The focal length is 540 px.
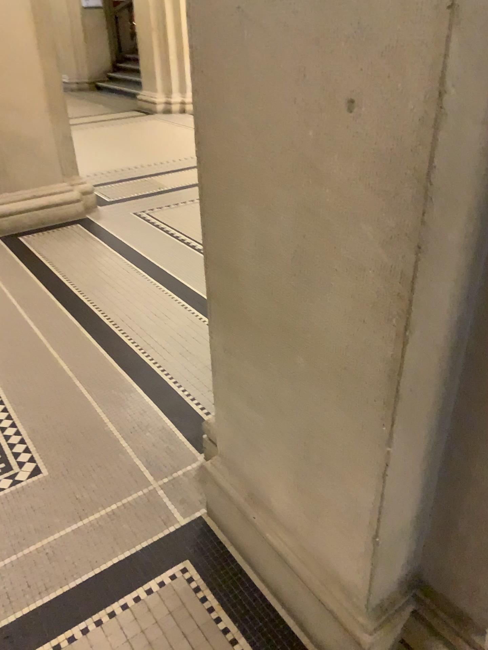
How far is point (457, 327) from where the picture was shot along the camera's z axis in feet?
3.19

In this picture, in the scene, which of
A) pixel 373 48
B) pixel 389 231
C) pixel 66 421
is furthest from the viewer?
pixel 66 421

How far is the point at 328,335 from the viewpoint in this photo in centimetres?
104

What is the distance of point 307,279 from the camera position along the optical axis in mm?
1035

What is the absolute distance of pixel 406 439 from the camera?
3.39ft

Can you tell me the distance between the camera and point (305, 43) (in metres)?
0.85

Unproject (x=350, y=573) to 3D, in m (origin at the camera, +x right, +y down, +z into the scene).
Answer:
(0.25, 0.58, 1.23)

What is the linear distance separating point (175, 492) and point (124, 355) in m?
0.98

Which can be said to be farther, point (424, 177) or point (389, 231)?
point (389, 231)

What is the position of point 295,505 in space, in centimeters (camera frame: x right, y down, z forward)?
(13, 47, 136)

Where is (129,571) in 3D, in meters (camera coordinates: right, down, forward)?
(-0.35, 0.78, 1.65)

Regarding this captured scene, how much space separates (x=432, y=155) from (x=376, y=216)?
0.13 metres

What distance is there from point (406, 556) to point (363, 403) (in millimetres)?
497

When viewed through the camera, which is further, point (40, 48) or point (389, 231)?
point (40, 48)

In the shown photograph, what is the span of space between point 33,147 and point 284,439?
3768 millimetres

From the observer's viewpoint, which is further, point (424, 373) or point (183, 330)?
point (183, 330)

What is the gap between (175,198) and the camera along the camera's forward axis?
187 inches

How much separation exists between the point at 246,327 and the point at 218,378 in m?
0.26

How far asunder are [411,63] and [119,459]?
1765 millimetres

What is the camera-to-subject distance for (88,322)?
3.02 meters

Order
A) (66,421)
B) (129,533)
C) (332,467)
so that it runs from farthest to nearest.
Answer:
1. (66,421)
2. (129,533)
3. (332,467)

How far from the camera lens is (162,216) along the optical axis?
444 centimetres

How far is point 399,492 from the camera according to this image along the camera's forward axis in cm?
112
